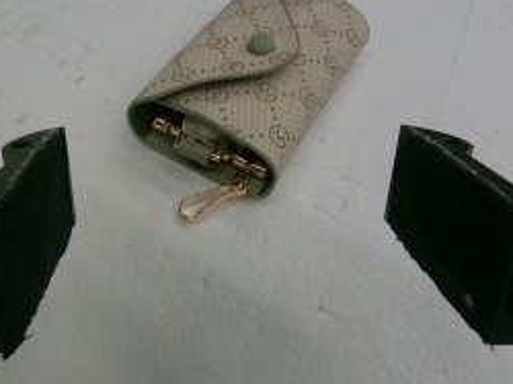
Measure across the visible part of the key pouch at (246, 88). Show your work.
Physical size: about 6.0 cm
Edge pixels: (194, 36), (299, 141)
Size in pixels = sqrt((299 - 194)^2 + (141 - 36)^2) = 148 px
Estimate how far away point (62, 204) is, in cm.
10.5
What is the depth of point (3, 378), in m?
0.131
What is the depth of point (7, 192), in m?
0.080
